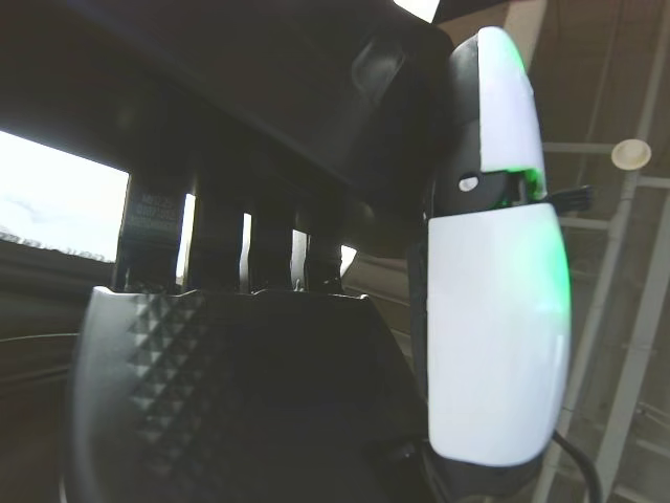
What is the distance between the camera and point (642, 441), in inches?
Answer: 72.6 inches or so.
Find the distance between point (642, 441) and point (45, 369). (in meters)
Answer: Estimated: 2.584 meters.
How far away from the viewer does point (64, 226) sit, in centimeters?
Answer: It's 34.3 centimeters away.
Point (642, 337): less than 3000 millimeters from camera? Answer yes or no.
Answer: Yes.
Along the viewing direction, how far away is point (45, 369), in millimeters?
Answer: Maybe 495 millimeters.
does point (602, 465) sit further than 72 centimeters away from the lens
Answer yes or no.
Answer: Yes.
